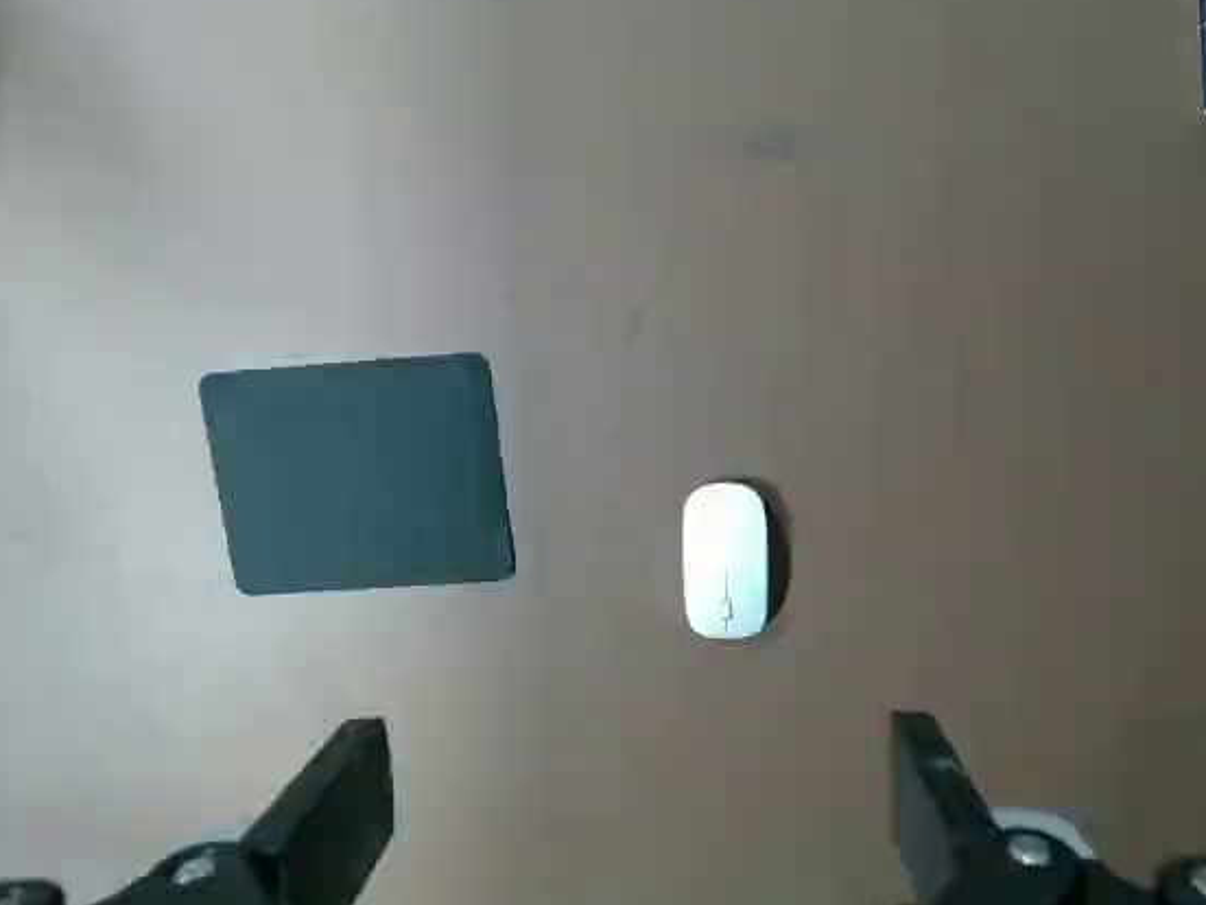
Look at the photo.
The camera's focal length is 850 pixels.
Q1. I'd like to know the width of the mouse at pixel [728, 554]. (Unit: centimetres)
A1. 5.8 cm

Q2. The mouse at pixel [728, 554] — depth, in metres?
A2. 0.579 m

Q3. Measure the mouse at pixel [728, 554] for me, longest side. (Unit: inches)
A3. 4.4 in

